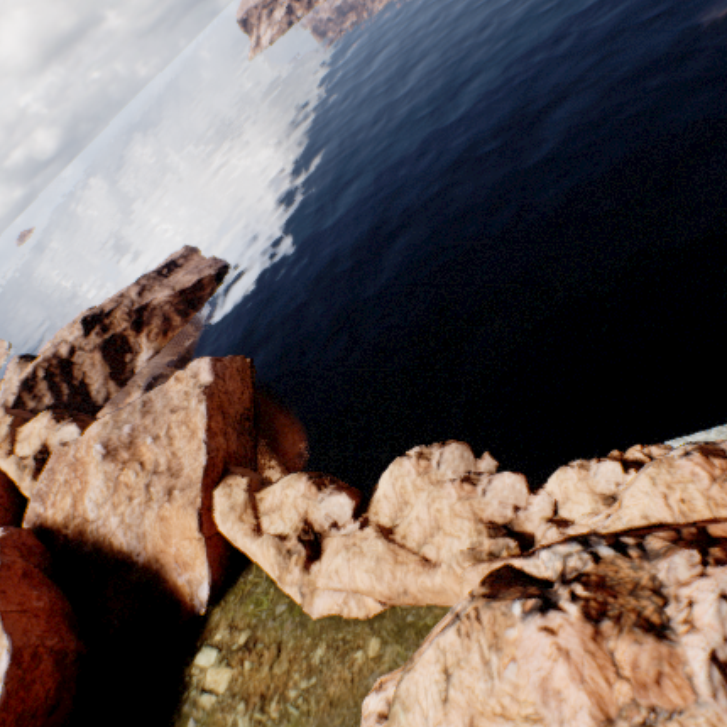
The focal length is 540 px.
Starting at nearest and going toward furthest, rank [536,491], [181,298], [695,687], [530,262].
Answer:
[695,687] < [536,491] < [530,262] < [181,298]

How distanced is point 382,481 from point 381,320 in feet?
62.1

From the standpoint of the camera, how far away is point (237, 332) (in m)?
68.0

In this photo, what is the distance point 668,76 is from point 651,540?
45.2m

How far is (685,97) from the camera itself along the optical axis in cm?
4514

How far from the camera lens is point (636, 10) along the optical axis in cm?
5800

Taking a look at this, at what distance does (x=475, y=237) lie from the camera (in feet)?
166

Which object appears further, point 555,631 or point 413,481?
point 413,481

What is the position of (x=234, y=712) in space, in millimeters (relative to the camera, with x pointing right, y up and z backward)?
(-7470, -20201, -30546)

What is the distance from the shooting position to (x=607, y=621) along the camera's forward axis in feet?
56.8

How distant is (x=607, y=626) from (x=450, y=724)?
20.4 ft

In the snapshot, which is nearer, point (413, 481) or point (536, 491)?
point (536, 491)

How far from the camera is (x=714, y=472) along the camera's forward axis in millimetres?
22707

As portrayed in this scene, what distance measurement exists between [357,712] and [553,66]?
213ft

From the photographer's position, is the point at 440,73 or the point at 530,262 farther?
the point at 440,73

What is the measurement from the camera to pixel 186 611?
3952cm

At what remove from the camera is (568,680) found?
54.5 feet

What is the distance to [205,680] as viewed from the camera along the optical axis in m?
33.6

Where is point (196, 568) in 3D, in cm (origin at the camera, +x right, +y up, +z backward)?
(-1247, -1544, -4001)

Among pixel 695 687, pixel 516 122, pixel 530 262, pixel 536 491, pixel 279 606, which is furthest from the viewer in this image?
pixel 516 122

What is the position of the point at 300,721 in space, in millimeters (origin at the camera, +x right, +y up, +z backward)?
(-3295, -18608, -27448)

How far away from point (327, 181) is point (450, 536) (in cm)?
6344

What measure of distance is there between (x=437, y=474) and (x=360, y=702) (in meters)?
14.0
